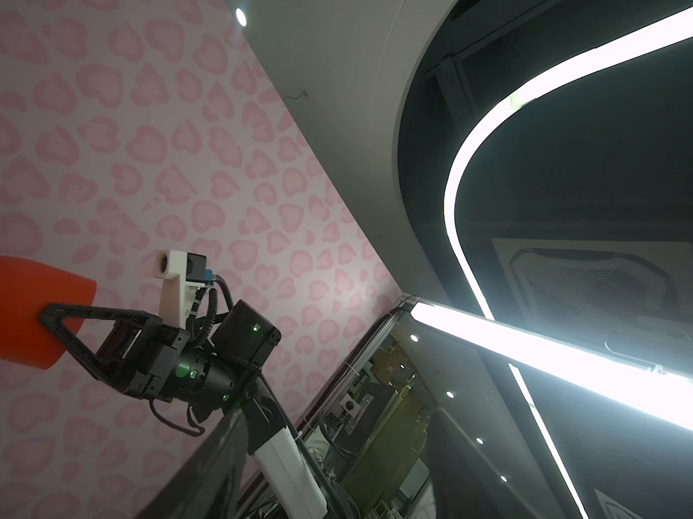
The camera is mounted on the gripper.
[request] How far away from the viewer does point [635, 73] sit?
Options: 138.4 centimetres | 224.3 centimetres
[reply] 138.4 centimetres
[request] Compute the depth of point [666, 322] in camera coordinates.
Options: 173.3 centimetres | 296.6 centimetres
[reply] 173.3 centimetres
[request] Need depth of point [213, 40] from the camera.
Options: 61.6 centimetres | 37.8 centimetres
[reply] 61.6 centimetres
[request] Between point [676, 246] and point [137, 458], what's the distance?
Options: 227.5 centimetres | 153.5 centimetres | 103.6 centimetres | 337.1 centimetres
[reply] 227.5 centimetres
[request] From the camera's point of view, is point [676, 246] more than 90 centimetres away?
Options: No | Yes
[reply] Yes
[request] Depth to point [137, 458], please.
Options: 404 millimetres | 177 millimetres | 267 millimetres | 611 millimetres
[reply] 611 millimetres
